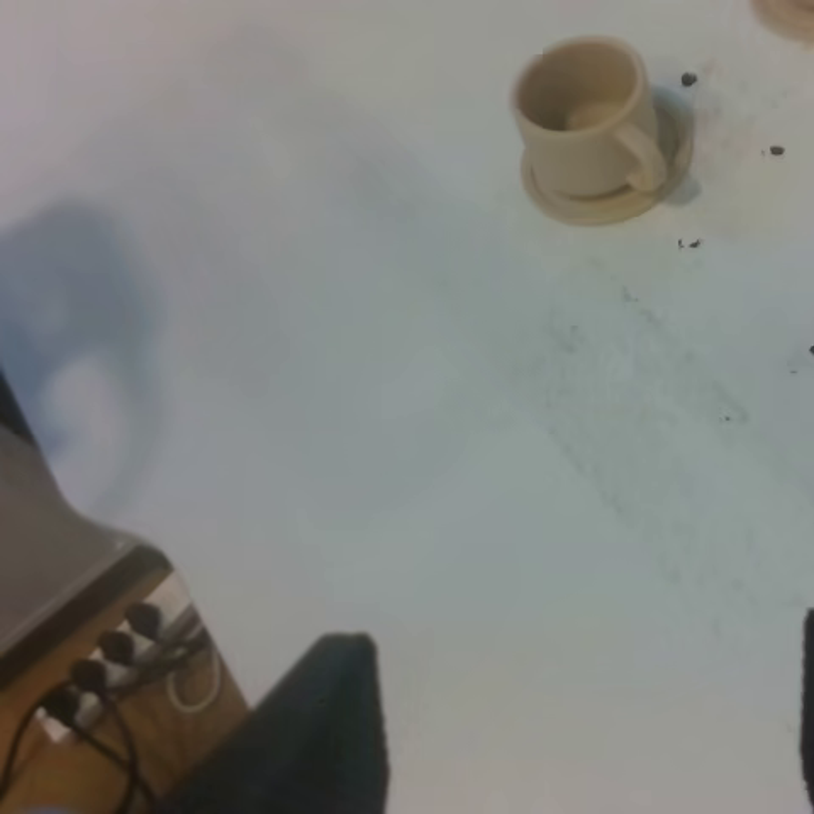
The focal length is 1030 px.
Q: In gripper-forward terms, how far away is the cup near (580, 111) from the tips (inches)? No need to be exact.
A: 14 in.
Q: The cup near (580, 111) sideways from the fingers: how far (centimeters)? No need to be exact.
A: 2 cm right.
